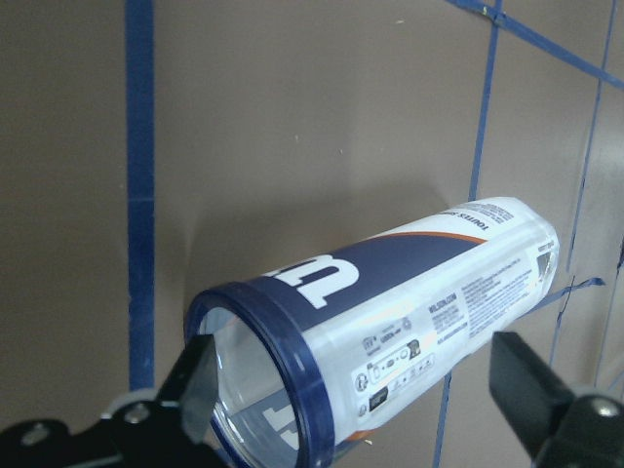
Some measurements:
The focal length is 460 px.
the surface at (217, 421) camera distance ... 187 mm
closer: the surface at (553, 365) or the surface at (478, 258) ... the surface at (478, 258)
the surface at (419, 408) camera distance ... 335 mm
